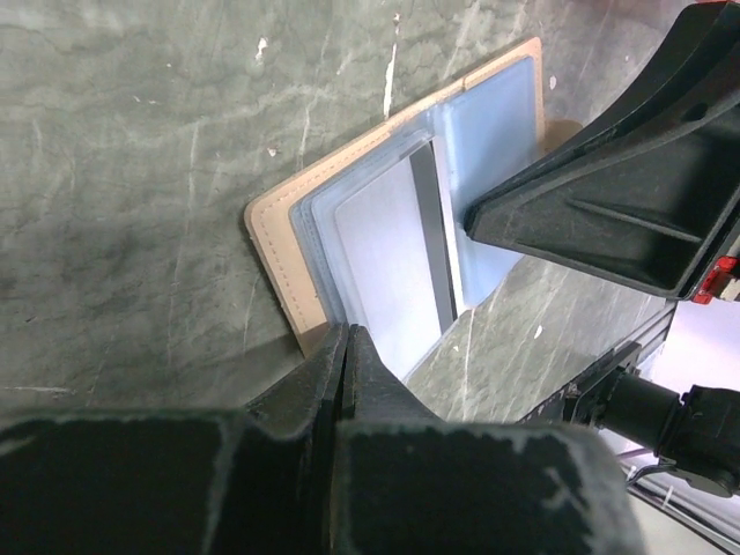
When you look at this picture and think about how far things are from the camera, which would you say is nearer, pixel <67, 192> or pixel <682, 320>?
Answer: pixel <67, 192>
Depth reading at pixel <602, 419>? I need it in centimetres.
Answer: 45 centimetres
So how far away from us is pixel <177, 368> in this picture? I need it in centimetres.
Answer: 12 centimetres
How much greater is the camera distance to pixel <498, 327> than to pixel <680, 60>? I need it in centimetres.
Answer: 10 centimetres
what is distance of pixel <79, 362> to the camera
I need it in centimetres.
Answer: 11 centimetres
